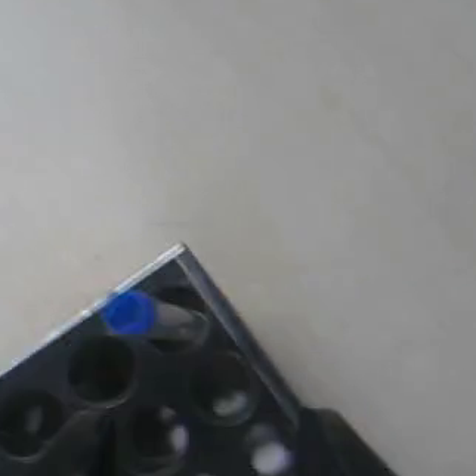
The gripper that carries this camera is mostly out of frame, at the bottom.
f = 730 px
[request] if the hand moves 4 centimetres straight ahead, does it still fall short of the blue cap
(Y/N)
[reply] Y.
[request] Sideways distance, fingertips to the blue cap? Round it. Say it as you would aloud.
[reply] Left two centimetres.
